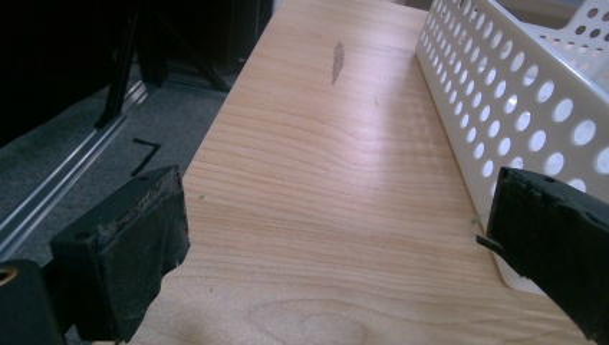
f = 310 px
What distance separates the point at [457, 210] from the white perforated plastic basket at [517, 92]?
About 65 millimeters.
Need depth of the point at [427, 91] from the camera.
Approximately 266 millimeters.
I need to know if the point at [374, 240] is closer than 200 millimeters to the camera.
yes
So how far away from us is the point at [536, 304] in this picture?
136 millimeters from the camera.
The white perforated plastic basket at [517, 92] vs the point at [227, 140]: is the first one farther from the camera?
no
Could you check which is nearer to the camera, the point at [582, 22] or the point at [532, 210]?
That would be the point at [532, 210].
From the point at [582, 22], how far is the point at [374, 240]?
My estimate is 332 millimeters.
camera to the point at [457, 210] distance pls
Its depth is about 170 millimeters.
